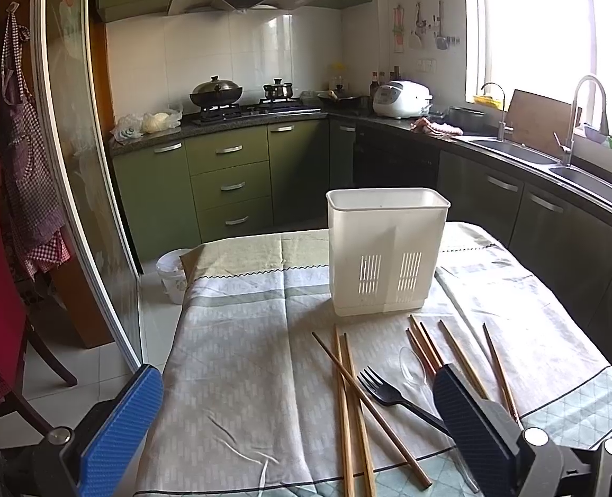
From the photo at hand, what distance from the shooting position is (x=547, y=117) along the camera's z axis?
1118 millimetres

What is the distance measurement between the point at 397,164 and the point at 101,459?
154.7 centimetres

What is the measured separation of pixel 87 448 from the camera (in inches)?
2.26

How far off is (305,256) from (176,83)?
1919 mm

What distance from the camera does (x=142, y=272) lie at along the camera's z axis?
71.34 inches

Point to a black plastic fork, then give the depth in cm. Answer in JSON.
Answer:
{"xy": [385, 397], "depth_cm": 31.3}

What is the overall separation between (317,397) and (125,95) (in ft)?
7.199

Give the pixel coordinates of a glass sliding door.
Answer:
[88, 153]

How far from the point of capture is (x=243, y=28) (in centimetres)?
187.9

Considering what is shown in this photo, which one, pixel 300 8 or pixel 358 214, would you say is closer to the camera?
pixel 358 214

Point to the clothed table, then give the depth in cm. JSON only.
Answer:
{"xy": [236, 354], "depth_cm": 37.6}

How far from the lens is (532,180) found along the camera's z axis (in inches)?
33.58

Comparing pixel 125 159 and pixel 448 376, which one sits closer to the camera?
pixel 448 376

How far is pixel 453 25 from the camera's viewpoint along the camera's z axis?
4.626ft

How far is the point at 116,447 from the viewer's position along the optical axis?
6.9 cm

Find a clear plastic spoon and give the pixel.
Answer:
[411, 362]

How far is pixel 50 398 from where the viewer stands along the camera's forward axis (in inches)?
38.99

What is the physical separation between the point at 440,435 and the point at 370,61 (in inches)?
92.80

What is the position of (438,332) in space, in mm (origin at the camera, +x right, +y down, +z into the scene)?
(177, 108, 397)

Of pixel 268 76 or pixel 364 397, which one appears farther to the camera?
pixel 268 76

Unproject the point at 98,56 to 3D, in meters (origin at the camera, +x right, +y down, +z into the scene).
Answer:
(-1.235, -1.208, 1.432)

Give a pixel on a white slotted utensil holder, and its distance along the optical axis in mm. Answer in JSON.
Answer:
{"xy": [387, 251], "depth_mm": 381}
